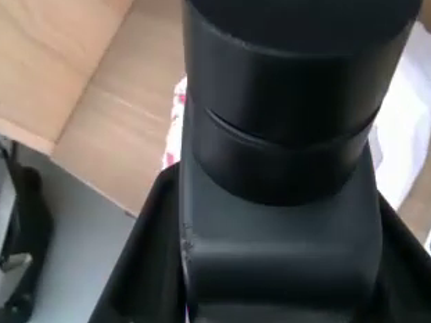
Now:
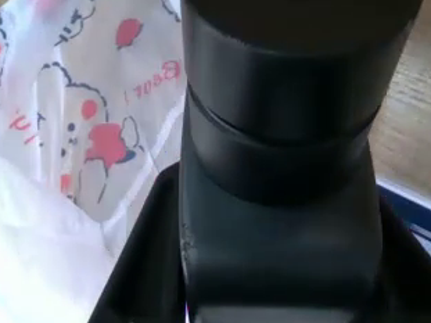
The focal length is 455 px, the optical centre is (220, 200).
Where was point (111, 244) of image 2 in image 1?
hidden
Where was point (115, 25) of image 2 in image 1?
hidden
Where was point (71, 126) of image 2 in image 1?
hidden
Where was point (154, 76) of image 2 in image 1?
hidden
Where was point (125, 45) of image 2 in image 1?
hidden
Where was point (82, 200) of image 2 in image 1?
hidden
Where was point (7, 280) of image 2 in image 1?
hidden
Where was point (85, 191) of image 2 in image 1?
hidden
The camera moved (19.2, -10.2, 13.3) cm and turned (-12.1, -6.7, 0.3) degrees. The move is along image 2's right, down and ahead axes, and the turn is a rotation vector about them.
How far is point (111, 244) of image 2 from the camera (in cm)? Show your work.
Same point in image 1: hidden, so can't triangulate
Estimated depth ≈ 36.1 cm
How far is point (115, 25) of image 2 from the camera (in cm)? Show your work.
Same point in image 1: hidden, so can't triangulate
Estimated depth ≈ 38.9 cm
